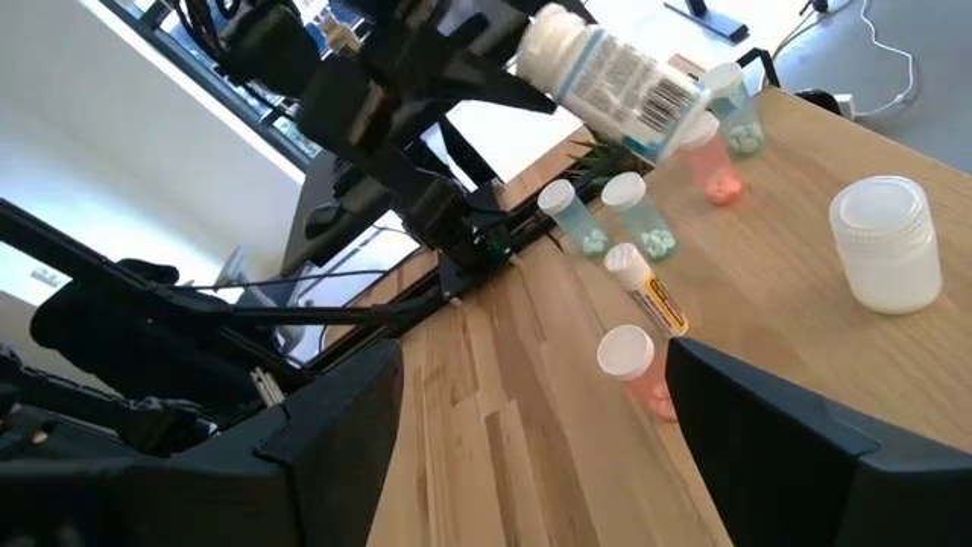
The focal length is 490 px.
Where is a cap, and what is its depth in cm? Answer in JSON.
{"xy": [626, 348], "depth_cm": 23.0}
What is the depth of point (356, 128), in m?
0.261
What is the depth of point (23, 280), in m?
2.423
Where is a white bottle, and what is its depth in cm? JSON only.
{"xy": [632, 98], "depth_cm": 22.9}
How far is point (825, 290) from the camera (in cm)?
25.1
